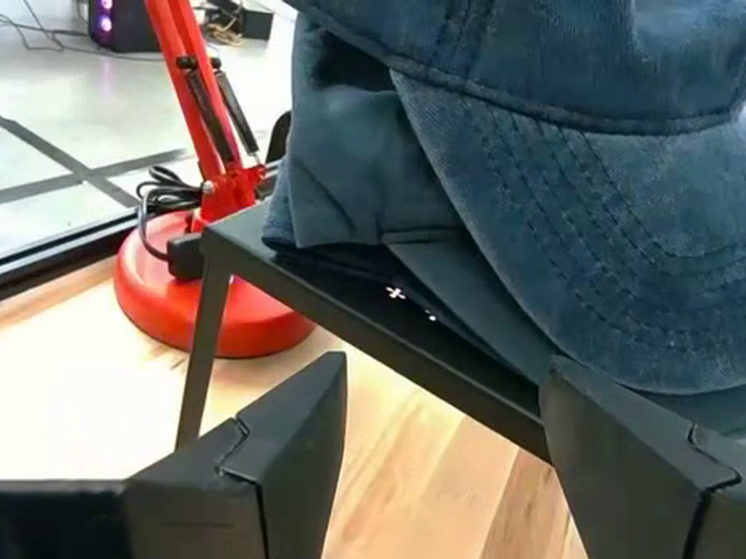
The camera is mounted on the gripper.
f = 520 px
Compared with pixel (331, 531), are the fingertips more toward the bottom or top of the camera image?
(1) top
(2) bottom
1
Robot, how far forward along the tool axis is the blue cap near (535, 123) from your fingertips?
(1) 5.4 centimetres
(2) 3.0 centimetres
1
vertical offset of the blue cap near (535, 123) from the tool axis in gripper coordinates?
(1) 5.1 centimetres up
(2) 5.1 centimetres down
1
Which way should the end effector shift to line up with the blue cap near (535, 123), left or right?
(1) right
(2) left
1
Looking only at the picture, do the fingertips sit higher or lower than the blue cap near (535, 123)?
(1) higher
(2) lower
2
